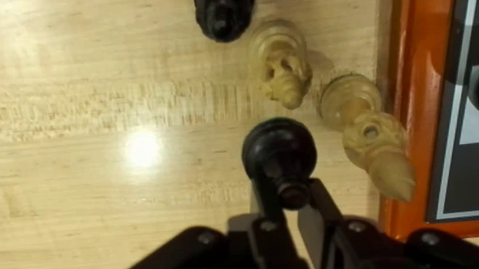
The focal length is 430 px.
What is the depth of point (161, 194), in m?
0.256
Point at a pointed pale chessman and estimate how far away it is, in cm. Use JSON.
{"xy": [350, 108], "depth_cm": 19.5}
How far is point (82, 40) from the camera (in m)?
0.211
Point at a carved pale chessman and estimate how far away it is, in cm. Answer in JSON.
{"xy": [283, 73], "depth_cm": 16.3}
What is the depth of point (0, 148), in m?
0.246
